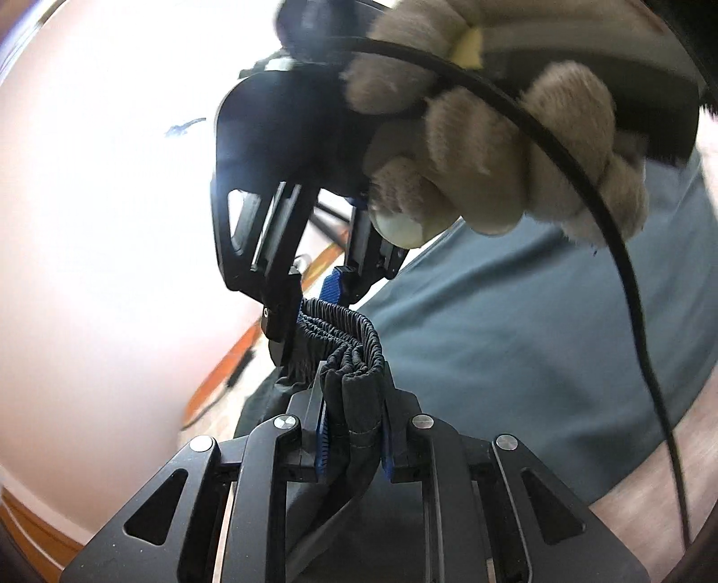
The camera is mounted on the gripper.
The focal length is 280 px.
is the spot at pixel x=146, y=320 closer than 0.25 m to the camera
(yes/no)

No.

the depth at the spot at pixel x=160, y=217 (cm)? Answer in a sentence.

The camera sees the spot at pixel x=160, y=217 at a depth of 41.6 cm.

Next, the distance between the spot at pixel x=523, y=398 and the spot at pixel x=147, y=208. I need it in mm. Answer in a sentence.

The distance from the spot at pixel x=523, y=398 to the spot at pixel x=147, y=208 is 609 mm.

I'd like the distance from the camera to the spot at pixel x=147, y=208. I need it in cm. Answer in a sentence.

The distance between the lens and the spot at pixel x=147, y=208 is 39.9 cm.

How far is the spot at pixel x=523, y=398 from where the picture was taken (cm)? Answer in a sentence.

The z-distance from the camera to the spot at pixel x=523, y=398 is 13.2 cm.

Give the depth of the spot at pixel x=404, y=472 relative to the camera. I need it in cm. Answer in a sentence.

From the lens, the spot at pixel x=404, y=472 is about 6.3 cm away.

